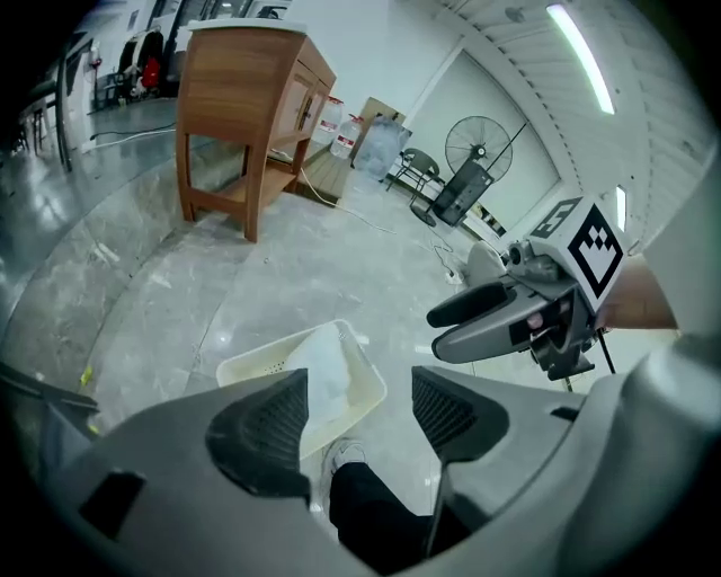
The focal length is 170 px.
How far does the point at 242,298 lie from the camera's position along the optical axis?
525 mm

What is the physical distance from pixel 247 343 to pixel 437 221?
2.783 metres

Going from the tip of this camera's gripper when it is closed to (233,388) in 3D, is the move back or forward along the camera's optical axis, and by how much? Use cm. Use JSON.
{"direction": "back", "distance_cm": 5.8}

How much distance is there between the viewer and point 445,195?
2532mm

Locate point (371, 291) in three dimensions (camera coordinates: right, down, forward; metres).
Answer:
(0.047, 0.031, 0.849)

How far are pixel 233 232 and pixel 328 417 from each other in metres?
0.819

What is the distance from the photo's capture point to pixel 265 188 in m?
0.726

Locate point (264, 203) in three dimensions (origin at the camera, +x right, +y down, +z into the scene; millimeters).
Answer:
(-441, -370, 667)

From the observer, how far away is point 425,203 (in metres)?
2.813

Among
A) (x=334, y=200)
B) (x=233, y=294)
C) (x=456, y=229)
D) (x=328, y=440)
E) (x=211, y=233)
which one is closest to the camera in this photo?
(x=328, y=440)

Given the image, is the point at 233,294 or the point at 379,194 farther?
the point at 379,194

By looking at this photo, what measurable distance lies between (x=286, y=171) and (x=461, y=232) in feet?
10.278

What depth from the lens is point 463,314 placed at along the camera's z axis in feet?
0.621

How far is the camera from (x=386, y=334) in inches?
28.97

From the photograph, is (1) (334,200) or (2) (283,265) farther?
(1) (334,200)

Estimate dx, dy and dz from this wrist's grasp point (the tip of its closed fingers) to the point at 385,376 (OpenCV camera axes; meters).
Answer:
(0.084, 0.301, 0.496)

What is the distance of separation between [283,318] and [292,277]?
0.188m

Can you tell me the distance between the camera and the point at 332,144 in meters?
1.739

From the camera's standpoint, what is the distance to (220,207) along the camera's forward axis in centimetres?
53.0

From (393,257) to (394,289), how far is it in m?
0.291

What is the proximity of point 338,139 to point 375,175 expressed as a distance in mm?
736

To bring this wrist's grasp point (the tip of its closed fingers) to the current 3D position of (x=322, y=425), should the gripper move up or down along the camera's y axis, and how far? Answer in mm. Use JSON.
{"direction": "down", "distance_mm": 340}

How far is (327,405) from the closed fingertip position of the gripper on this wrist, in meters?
0.434

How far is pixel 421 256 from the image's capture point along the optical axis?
1378mm

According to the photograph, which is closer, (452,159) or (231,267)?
(231,267)

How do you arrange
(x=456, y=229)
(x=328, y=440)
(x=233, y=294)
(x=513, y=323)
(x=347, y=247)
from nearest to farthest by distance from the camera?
(x=513, y=323) < (x=328, y=440) < (x=233, y=294) < (x=347, y=247) < (x=456, y=229)

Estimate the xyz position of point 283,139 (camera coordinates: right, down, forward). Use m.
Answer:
(-0.280, -0.521, 0.466)
